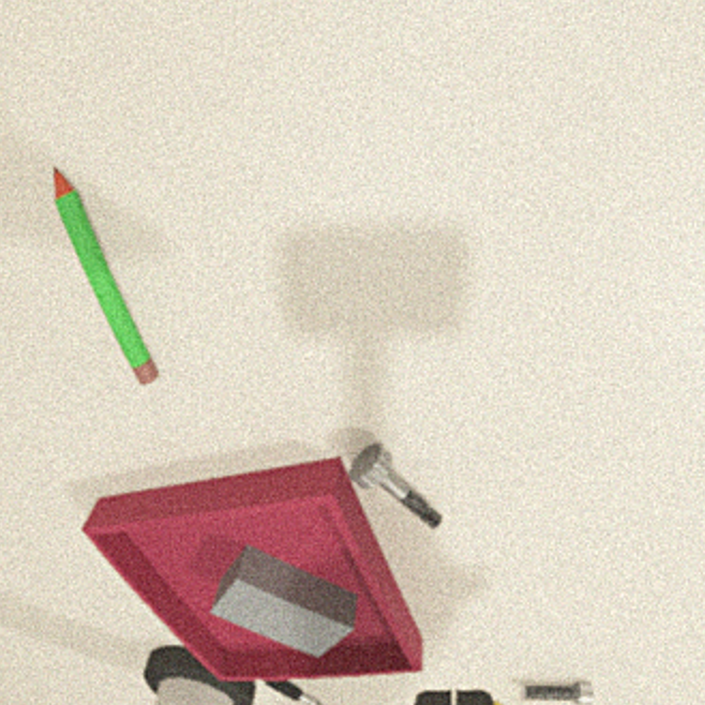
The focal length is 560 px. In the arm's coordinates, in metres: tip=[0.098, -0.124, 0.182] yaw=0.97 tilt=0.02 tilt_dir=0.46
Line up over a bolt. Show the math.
Bolt: at (378, 472)
Going straight down, the gripper lands at: (445, 383)
Offset right in the picture ≈ -0.029 m
Offset up in the picture ≈ -0.031 m
Picture right, in the arm's axes = (cos(yaw), sin(yaw)) = (cos(0.97), sin(0.97)) = (0.565, 0.825)
Picture up, in the arm's axes = (-sin(yaw), cos(yaw)) = (-0.825, 0.565)
Move = offset right × picture right + offset up × picture up = -0.029 × (0.565, 0.825) + (-0.031) × (-0.825, 0.565) = (0.009, -0.041) m
New position = tip + move = (0.098, -0.124) + (0.009, -0.041) = (0.107, -0.165) m
Length of the move = √(0.009² + (-0.041)²) = 0.042 m
Lined up to begin with (within 0.02 m)? 0.042 ≥ 0.02, so no
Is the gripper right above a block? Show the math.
Block: at (283, 603)
Going straight down, the gripper lands at: (445, 383)
Offset right in the picture ≈ -0.085 m
Offset up in the picture ≈ -0.114 m
Picture right, in the arm's axes = (cos(yaw), sin(yaw)) = (cos(0.97), sin(0.97)) = (0.565, 0.825)
Picture up, in the arm's axes = (-sin(yaw), cos(yaw)) = (-0.825, 0.565)
Move = offset right × picture right + offset up × picture up = -0.085 × (0.565, 0.825) + (-0.114) × (-0.825, 0.565) = (0.046, -0.135) m
New position = tip + move = (0.098, -0.124) + (0.046, -0.135) = (0.144, -0.259) m
Length of the move = √(0.046² + (-0.135)²) = 0.143 m
Lined up (within 0.02 m)? 0.143 ≥ 0.02, so no
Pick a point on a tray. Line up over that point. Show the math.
Tray: at (294, 538)
Going straight down, the gripper lands at: (445, 383)
Offset right in the picture ≈ -0.077 m
Offset up in the picture ≈ -0.089 m
Picture right, in the arm's axes = (cos(yaw), sin(yaw)) = (cos(0.97), sin(0.97)) = (0.565, 0.825)
Picture up, in the arm's axes = (-sin(yaw), cos(yaw)) = (-0.825, 0.565)
Move = offset right × picture right + offset up × picture up = -0.077 × (0.565, 0.825) + (-0.089) × (-0.825, 0.565) = (0.030, -0.114) m
New position = tip + move = (0.098, -0.124) + (0.030, -0.114) = (0.128, -0.238) m
Length of the move = √(0.030² + (-0.114)²) = 0.118 m
Lined up to begin with (within 0.02 m)? 0.118 ≥ 0.02, so no
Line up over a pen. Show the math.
Pen: at (101, 279)
Going straight down, the gripper lands at: (445, 383)
Offset right in the picture ≈ -0.129 m
Offset up in the picture ≈ 0.059 m
Picture right, in the arm's axes = (cos(yaw), sin(yaw)) = (cos(0.97), sin(0.97)) = (0.565, 0.825)
Picture up, in the arm's axes = (-sin(yaw), cos(yaw)) = (-0.825, 0.565)
Move = offset right × picture right + offset up × picture up = -0.129 × (0.565, 0.825) + 0.059 × (-0.825, 0.565) = (-0.122, -0.073) m
New position = tip + move = (0.098, -0.124) + (-0.122, -0.073) = (-0.024, -0.197) m
Length of the move = √((-0.122)² + (-0.073)²) = 0.142 m
Lined up to begin with (within 0.02 m)? 0.142 ≥ 0.02, so no
